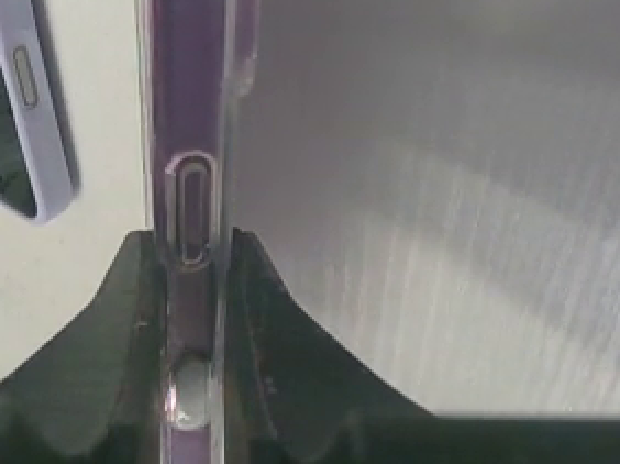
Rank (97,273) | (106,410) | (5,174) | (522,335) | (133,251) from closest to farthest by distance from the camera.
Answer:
(106,410)
(133,251)
(522,335)
(5,174)
(97,273)

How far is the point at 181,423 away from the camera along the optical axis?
0.413 ft

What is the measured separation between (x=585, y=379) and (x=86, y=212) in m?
0.148

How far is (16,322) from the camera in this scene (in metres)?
0.340

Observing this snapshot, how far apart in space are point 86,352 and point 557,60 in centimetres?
8.0

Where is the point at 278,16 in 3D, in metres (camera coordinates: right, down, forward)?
(-0.006, -0.040, 0.159)

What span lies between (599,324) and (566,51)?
0.162 ft

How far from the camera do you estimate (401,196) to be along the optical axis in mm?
165

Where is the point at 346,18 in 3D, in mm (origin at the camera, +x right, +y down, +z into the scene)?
(6, -37, 149)

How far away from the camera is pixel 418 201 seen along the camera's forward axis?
162 mm

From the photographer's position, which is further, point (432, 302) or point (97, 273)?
point (97, 273)

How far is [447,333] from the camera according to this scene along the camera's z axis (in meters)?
0.178

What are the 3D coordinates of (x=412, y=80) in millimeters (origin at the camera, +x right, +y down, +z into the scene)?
(17, -26, 148)

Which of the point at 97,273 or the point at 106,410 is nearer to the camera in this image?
the point at 106,410

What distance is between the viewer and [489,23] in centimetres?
13.2

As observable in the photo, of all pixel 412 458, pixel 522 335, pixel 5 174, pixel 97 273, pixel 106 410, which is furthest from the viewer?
pixel 97 273

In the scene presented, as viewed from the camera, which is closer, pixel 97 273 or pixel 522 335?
pixel 522 335

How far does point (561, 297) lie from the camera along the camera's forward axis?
0.506 feet

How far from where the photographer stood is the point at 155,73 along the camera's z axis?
0.096 metres

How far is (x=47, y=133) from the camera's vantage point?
0.226 m

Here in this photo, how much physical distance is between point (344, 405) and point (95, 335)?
0.032 metres
